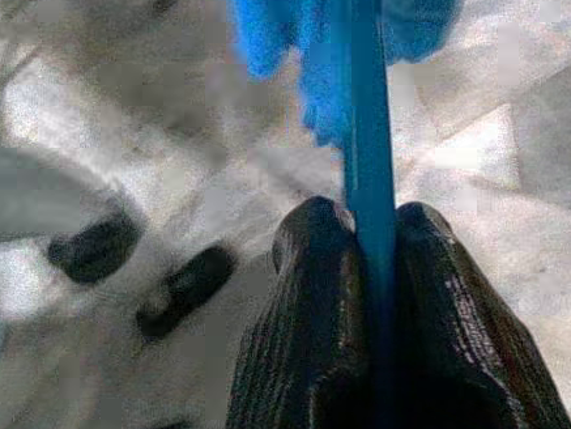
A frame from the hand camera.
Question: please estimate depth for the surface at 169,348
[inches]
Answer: 32.3

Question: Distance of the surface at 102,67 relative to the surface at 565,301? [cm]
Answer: 91.0

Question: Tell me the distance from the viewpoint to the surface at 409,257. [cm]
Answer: 7.4

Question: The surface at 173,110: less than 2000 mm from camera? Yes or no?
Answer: Yes

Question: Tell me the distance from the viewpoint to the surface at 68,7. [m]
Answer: 1.112

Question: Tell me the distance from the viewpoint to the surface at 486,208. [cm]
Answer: 81.4

